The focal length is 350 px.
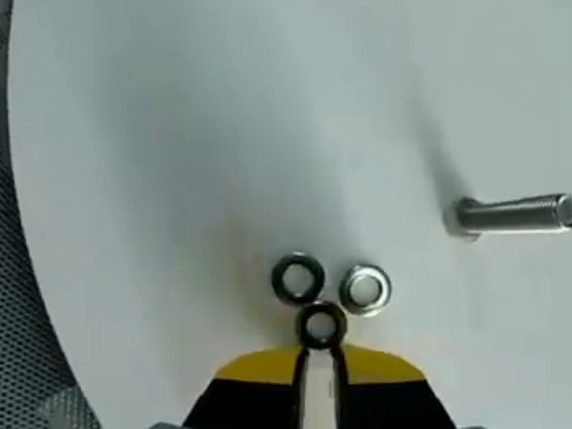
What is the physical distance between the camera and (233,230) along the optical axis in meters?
0.12

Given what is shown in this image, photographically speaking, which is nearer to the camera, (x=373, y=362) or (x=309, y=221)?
(x=373, y=362)

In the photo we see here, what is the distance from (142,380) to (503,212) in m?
0.15

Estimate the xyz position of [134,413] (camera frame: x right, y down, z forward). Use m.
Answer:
(-0.067, 0.087, 0.124)

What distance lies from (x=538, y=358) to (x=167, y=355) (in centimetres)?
15.9

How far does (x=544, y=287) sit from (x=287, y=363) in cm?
11.3

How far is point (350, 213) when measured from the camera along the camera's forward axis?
0.404 ft

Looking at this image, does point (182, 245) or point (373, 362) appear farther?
point (182, 245)

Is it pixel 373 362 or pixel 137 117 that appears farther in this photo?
pixel 137 117

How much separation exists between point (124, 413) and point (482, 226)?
0.16 meters

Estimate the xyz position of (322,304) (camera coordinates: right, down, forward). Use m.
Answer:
(0.012, 0.031, 0.119)

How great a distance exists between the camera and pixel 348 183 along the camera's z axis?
12.4cm

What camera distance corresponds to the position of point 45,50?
13.4 centimetres

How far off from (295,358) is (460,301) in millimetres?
69

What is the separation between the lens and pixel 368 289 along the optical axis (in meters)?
0.12

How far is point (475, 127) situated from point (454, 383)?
0.10 m

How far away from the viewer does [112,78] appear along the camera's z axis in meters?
0.13

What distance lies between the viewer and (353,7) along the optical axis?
0.13 meters

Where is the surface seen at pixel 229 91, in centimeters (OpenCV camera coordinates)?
(-2.2, -4.7, 12.7)

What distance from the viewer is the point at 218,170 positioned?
0.13 meters

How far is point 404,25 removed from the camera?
12.5 cm
